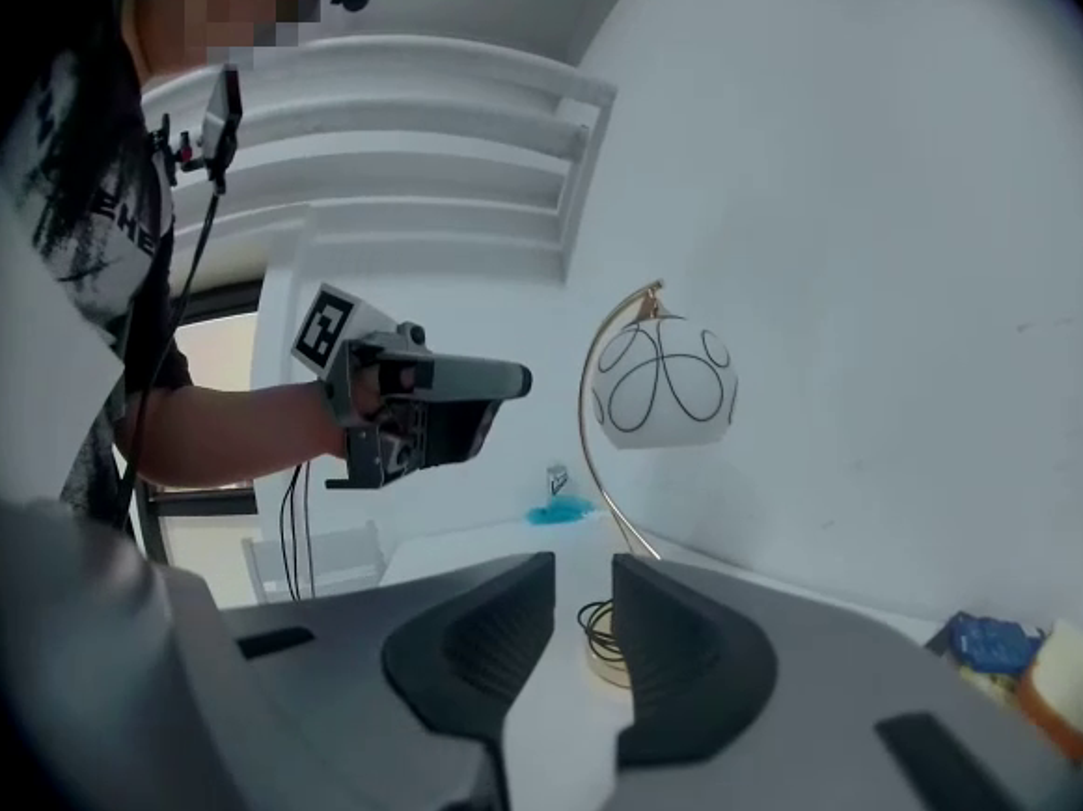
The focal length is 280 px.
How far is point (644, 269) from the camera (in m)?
0.548
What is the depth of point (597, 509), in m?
0.779
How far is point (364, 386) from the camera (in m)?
0.180
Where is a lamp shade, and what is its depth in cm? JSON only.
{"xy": [662, 381], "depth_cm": 20.5}
